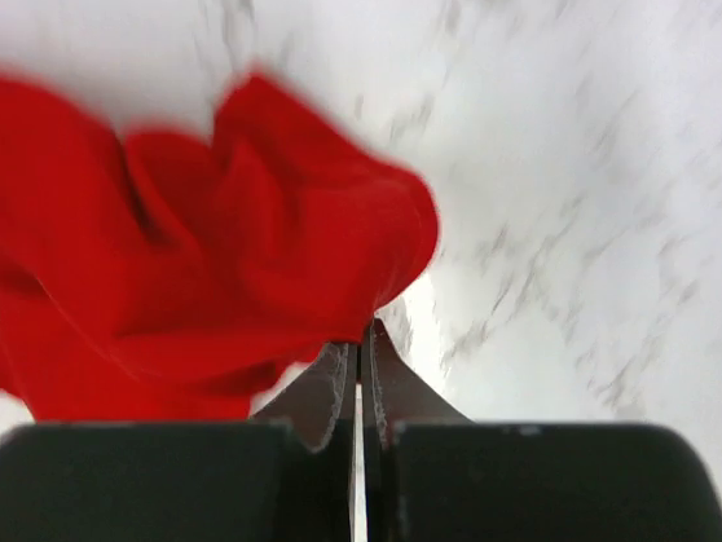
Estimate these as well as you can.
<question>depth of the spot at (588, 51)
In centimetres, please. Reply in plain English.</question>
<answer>Along the camera's viewing axis, the spot at (588, 51) is 31.0 centimetres out.</answer>
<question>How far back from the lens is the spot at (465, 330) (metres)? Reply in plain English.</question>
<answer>From where the picture was taken, the spot at (465, 330) is about 0.318 metres away.</answer>
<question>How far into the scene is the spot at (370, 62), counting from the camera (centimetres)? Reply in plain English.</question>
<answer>From the lens, the spot at (370, 62) is about 31.0 centimetres away.</answer>
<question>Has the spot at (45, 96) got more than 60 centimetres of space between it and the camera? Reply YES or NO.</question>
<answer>NO</answer>
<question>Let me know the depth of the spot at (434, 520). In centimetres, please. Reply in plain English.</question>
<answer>The distance between the lens and the spot at (434, 520) is 3.1 centimetres.</answer>
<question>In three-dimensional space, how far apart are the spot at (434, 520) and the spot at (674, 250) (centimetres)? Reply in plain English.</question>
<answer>From the spot at (434, 520) to the spot at (674, 250) it is 34.7 centimetres.</answer>
